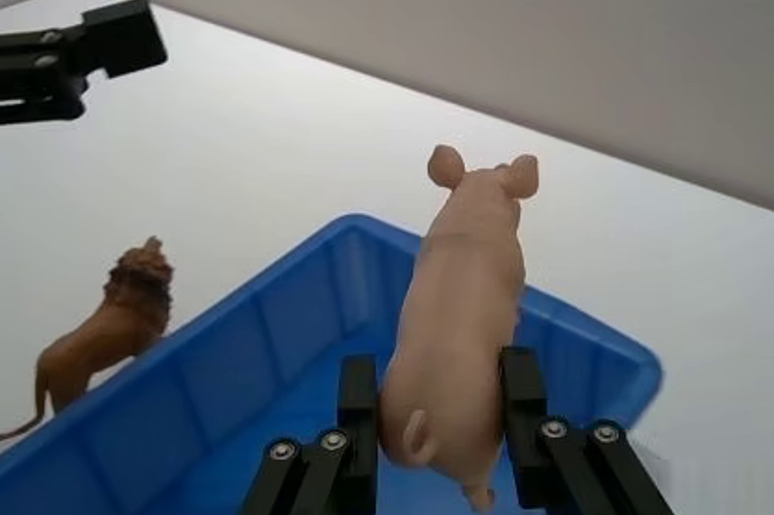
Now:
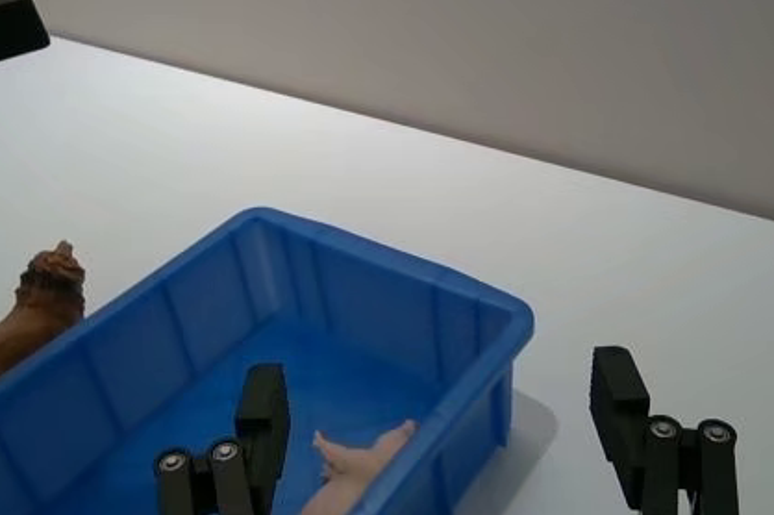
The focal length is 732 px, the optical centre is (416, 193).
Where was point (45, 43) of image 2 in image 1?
[162, 58]
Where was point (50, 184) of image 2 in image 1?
[135, 161]
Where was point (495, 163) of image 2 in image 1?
[597, 168]
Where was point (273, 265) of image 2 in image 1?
[367, 275]
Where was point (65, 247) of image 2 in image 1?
[154, 244]
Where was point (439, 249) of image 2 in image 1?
[538, 261]
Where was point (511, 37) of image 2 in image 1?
[626, 35]
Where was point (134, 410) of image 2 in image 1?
[221, 422]
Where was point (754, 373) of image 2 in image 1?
out of view
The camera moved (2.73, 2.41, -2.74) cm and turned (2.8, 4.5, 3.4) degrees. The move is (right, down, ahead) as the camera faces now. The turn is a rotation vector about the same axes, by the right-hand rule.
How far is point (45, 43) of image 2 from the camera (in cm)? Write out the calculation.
In image 1: (162, 58)
Lens distortion: small
With the camera's turn undone = (162, 58) rotated by (-2.8, -4.5, -3.4) degrees = (91, 108)
Parallax in y = 108 - 43 = 65 px
Pixels from centre = 108 - 193 = -85 px
Depth = (focal length * move down - pixels from centre * move ahead) / parallax = (732 * 2.41 - (-85) * (-2.74)) / 65 = (1764.12 - 232.9) / 65 = 1531.22 / 65 = 23.6 cm
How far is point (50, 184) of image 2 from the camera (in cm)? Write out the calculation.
In image 1: (135, 161)
Lens distortion: small
With the camera's turn undone = (135, 161) rotated by (-2.8, -4.5, -3.4) degrees = (67, 215)
Parallax in y = 215 - 184 = 31 px
Pixels from centre = 215 - 193 = 22 px
Depth = (focal length * move down - pixels from centre * move ahead) / parallax = (732 * 2.41 - 22 * (-2.74)) / 31 = (1764.12 - (-60.28)) / 31 = 1824.4 / 31 = 58.9 cm
